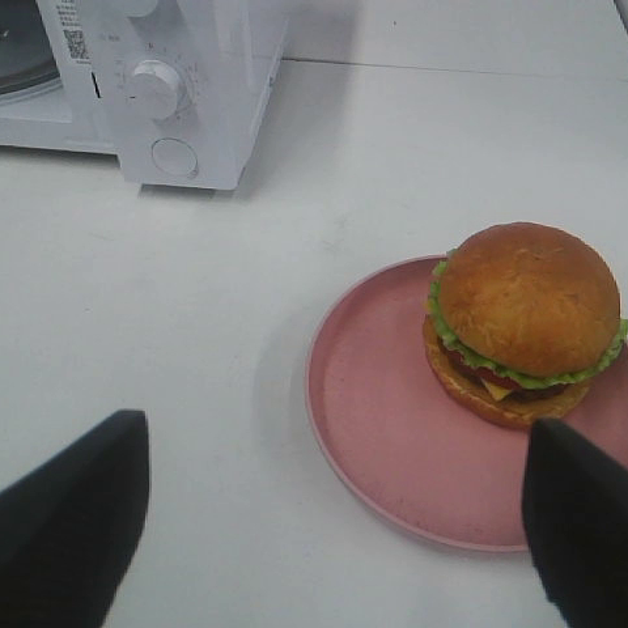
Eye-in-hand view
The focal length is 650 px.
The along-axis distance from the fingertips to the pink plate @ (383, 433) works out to 23 centimeters.
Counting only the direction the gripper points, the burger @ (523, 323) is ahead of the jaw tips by 20 centimeters.
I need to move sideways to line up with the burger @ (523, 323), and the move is 9 centimeters right.
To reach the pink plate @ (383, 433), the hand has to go right.
